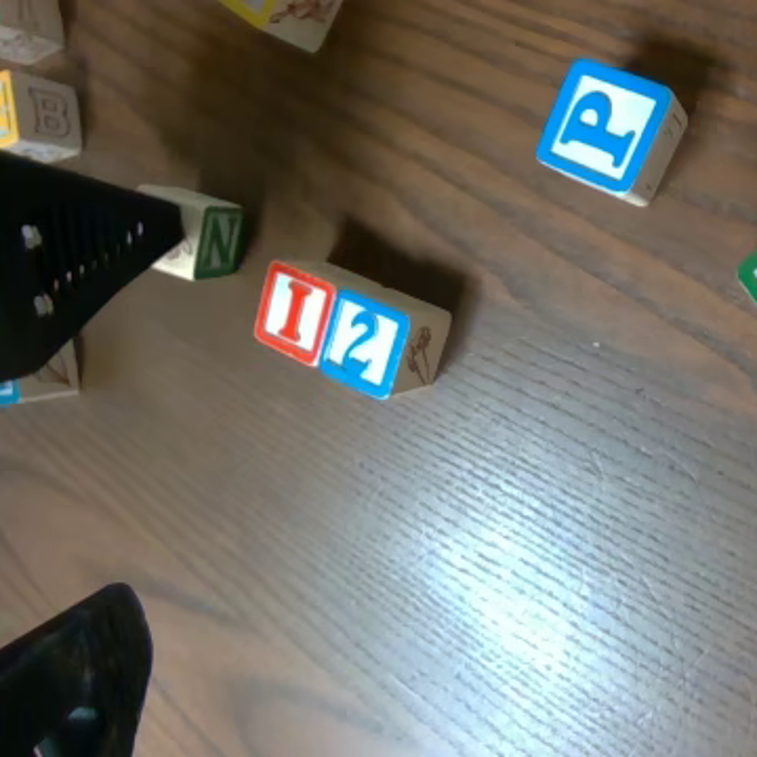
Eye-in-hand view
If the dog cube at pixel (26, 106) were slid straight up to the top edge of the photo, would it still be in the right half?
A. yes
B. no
B. no

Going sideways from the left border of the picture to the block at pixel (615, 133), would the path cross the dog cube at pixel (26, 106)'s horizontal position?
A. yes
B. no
A. yes

